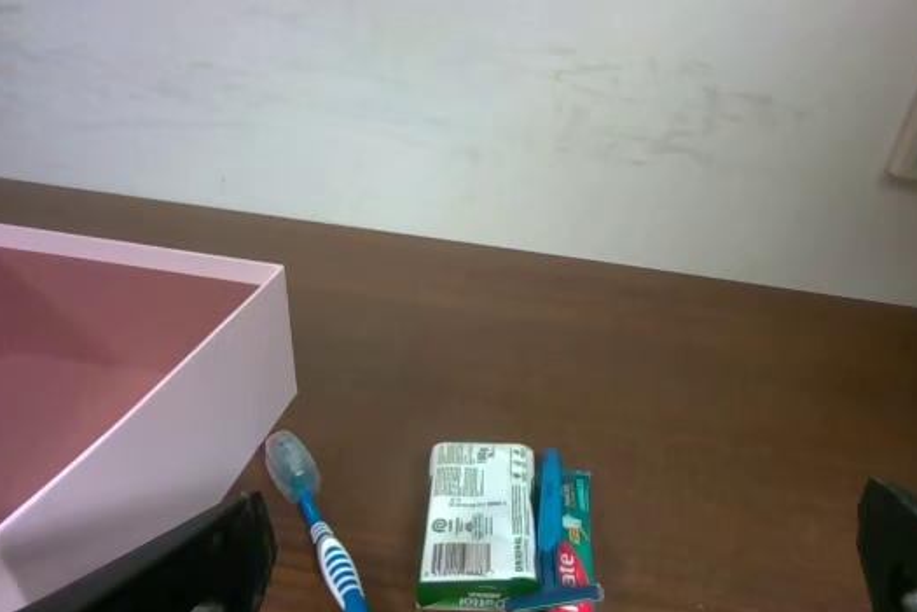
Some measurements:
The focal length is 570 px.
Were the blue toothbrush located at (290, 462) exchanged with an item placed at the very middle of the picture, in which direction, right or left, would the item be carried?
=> left
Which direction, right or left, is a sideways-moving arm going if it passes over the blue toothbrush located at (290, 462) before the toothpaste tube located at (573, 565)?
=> right
